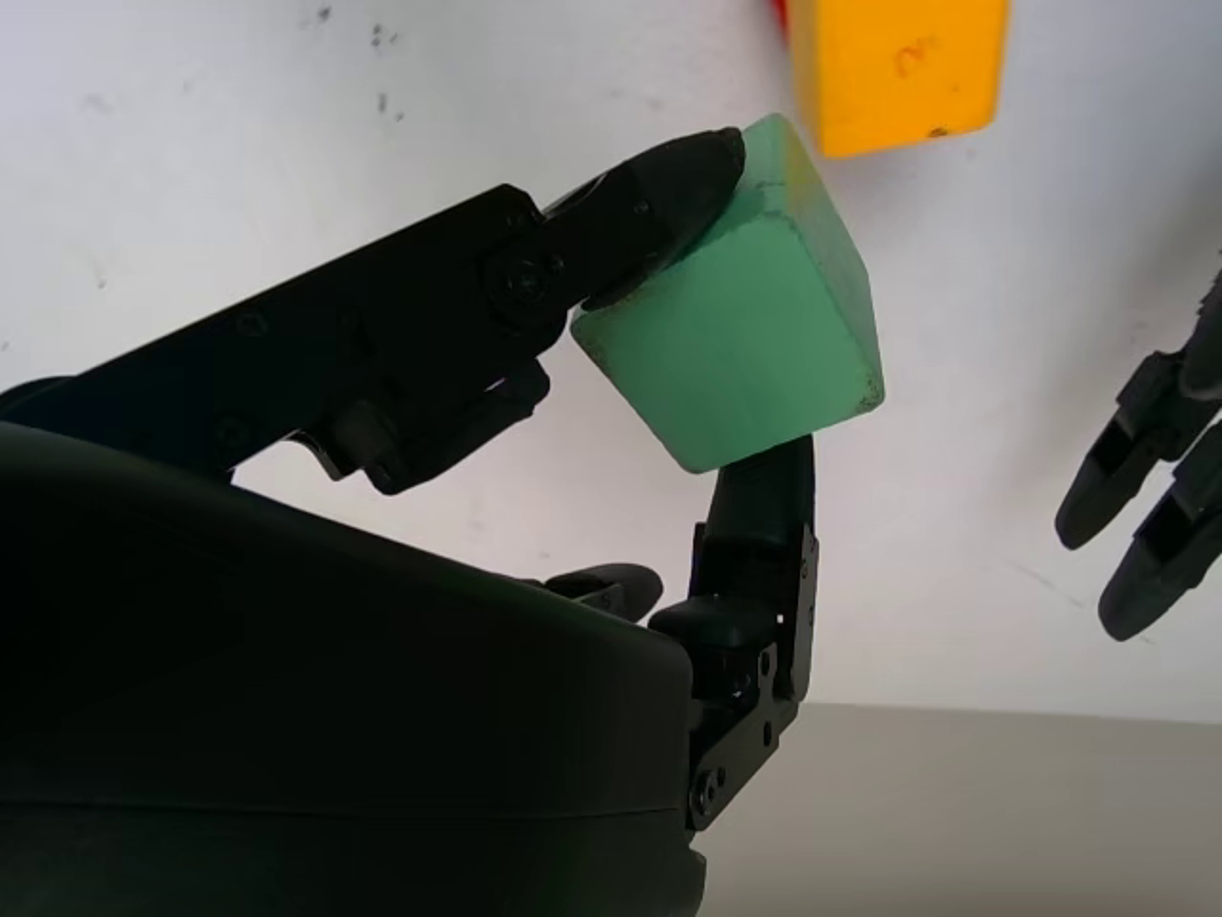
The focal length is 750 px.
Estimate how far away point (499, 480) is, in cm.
45.8
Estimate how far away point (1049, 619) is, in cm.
58.6
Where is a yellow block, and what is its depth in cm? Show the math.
Position in the image: (888, 71)
Edge pixels: (795, 78), (999, 78)
Size in pixels = 999 − 795 = 204 px
Actual size ≈ 5.4 cm
Distance = focal length × actual size ÷ size in pixels = 750 × 5.4 ÷ 204 = 19.9 cm
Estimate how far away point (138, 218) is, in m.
0.328
